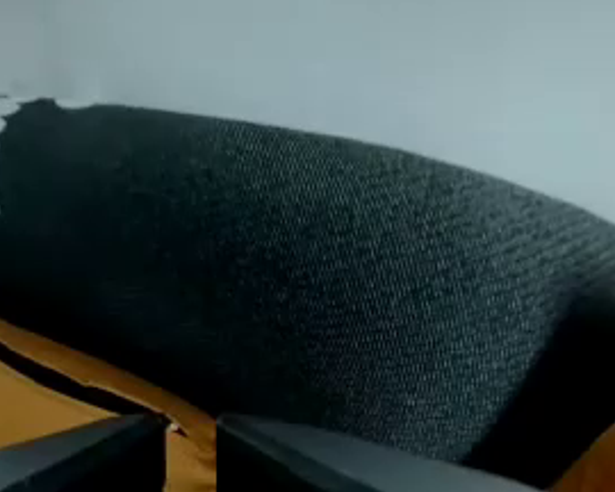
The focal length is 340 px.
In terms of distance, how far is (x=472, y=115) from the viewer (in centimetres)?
15.6

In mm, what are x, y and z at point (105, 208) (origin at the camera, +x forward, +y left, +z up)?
(174, 115, 22)

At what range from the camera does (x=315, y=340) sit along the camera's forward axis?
171mm

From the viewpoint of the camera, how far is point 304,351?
0.175m

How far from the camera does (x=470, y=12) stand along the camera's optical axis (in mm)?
128

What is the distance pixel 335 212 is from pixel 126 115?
13.5cm

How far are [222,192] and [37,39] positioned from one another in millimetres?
183

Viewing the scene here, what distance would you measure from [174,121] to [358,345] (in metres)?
0.152

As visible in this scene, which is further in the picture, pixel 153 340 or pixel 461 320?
pixel 153 340

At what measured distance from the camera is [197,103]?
7.21 inches

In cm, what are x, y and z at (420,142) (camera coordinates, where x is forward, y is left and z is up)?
(17.0, -5.6, 4.9)

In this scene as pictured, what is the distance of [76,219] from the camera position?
181 millimetres

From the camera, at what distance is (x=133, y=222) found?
0.569 ft

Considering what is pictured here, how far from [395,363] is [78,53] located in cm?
26.0

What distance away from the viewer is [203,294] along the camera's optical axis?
0.584 ft

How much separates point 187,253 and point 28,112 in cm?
16.8

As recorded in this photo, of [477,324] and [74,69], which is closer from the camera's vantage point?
[477,324]

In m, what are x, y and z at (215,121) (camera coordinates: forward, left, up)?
(0.175, 0.047, 0.068)

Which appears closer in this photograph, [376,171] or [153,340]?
[376,171]

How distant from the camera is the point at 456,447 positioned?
0.577 feet

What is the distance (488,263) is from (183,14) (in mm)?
187
